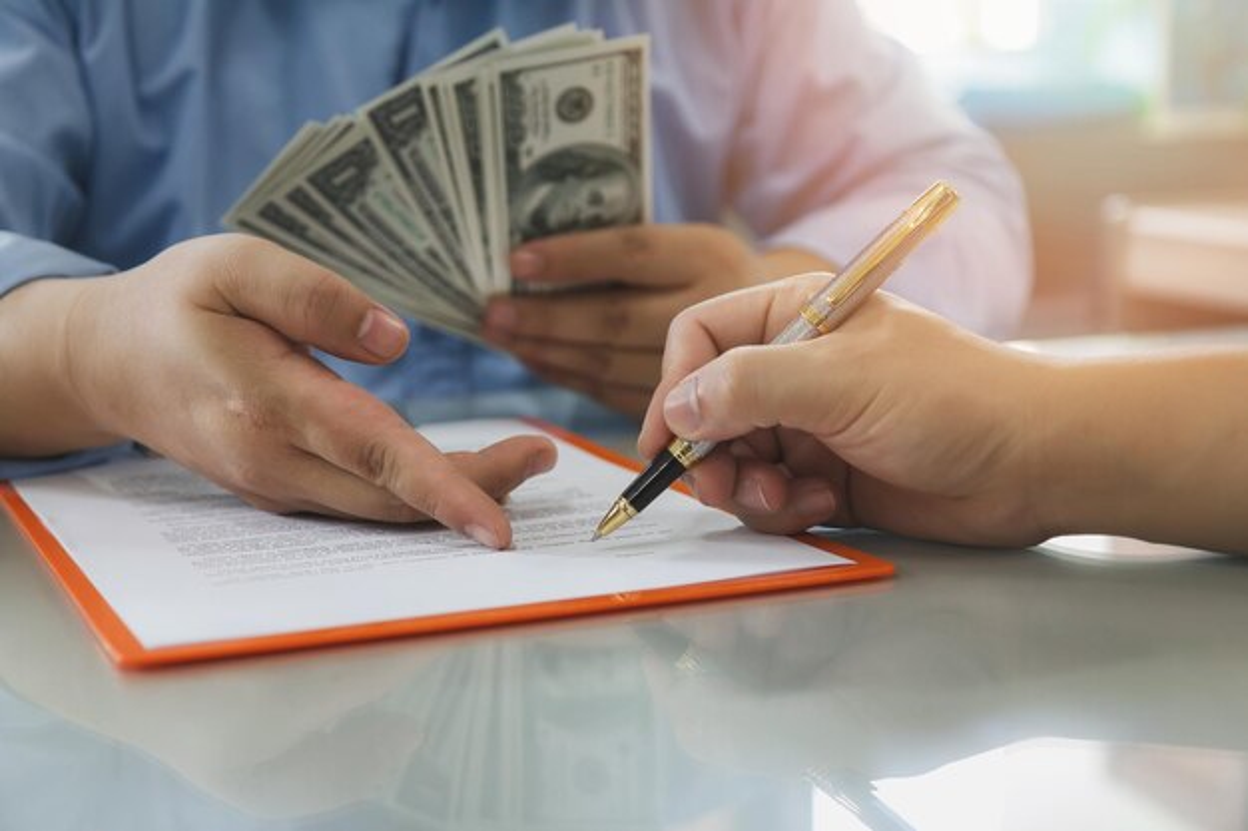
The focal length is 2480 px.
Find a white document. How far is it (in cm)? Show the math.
Position in the image: (367, 564)
Edges: (74, 553), (840, 558)
Apparent size = sqrt((840 - 74)**2 + (558 - 553)**2) = 766 px
Physical size ~ 20.8 cm
Distance from the camera = focal length * physical size / apparent size = 2480 * 20.8 / 766 = 67.3 cm
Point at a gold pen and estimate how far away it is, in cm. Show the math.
Position in the image: (798, 329)
Edges: (595, 537), (953, 190)
Apparent size = sqrt((953 - 595)**2 + (537 - 190)**2) = 499 px
Physical size ~ 13.6 cm
Distance from the camera = focal length * physical size / apparent size = 2480 * 13.6 / 499 = 67.6 cm
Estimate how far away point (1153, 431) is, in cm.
67.8
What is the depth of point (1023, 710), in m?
0.569
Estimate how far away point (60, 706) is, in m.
0.575
